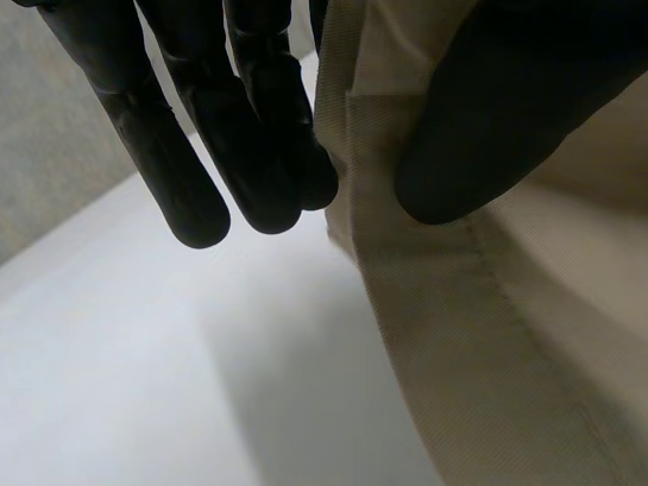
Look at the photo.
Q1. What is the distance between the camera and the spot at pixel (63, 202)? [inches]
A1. 23.4

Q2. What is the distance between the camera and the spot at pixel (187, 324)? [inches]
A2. 10.2

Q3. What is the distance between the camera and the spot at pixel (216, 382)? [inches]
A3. 8.4

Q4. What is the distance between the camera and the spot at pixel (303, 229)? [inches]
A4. 10.9

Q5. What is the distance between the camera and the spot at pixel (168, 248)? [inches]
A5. 13.9

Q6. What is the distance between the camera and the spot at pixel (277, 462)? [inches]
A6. 6.7

